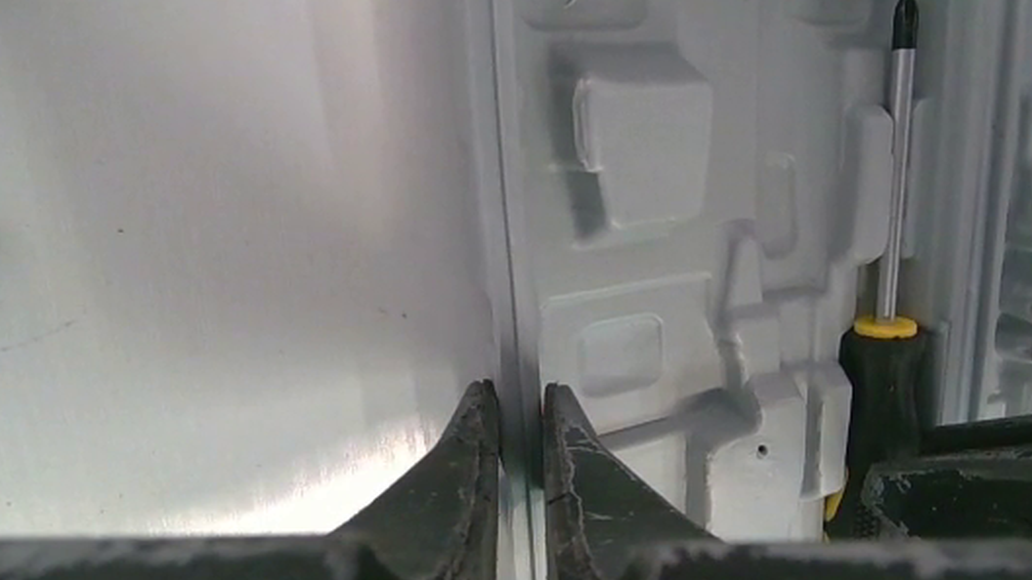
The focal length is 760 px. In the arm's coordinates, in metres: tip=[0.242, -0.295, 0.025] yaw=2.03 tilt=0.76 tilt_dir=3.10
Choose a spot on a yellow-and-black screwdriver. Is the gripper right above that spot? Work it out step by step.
Yellow-and-black screwdriver: pixel (884, 354)
Going straight down, the gripper lands at: (524, 406)
Offset right in the picture: about 0.097 m
Offset up in the picture: about -0.001 m
Picture right, in the arm's axes = (cos(yaw), sin(yaw)) = (cos(2.03), sin(2.03)) = (-0.443, 0.896)
Picture up, in the arm's axes = (-sin(yaw), cos(yaw)) = (-0.896, -0.443)
Move = offset right * picture right + offset up * picture up = 0.097 * (-0.443, 0.896) + (-0.001) * (-0.896, -0.443) = (-0.042, 0.087) m
Target = tip + move = (0.242, -0.295) + (-0.042, 0.087) = (0.200, -0.208) m
Length of the move = sqrt((-0.042)^2 + 0.087^2) = 0.097 m
Lined up (within 0.02 m)? 0.097 >= 0.02, so no
